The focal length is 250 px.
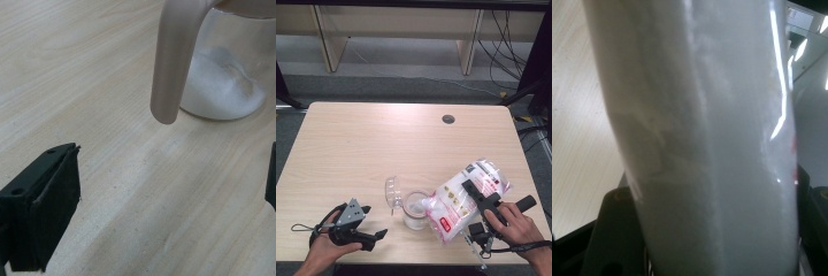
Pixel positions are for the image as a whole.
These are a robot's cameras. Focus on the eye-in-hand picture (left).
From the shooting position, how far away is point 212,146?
0.161 meters

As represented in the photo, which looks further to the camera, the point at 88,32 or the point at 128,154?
the point at 88,32

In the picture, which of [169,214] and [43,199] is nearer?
[43,199]

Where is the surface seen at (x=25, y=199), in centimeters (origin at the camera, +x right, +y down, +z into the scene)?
(-2.8, 1.5, 6.4)

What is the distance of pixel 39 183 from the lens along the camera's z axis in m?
0.071

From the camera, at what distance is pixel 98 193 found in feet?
0.468

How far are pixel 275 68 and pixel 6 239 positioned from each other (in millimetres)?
162

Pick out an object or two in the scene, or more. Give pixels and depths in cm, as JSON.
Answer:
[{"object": "jar", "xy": [232, 80], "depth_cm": 14.8}]

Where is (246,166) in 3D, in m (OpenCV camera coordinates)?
(0.068, 0.018, 0.152)

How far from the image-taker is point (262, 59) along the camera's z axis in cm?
13.9

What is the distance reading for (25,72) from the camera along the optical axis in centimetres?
20.3

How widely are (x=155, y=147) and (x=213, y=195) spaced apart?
0.152ft

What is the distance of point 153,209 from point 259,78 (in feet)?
0.337

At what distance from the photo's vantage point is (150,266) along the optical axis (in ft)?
0.394

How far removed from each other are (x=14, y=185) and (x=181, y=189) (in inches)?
3.79

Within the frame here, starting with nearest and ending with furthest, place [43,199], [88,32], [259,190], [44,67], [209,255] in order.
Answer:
[43,199] < [209,255] < [259,190] < [44,67] < [88,32]

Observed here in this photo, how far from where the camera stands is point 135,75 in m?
0.202

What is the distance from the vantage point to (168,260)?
0.121m
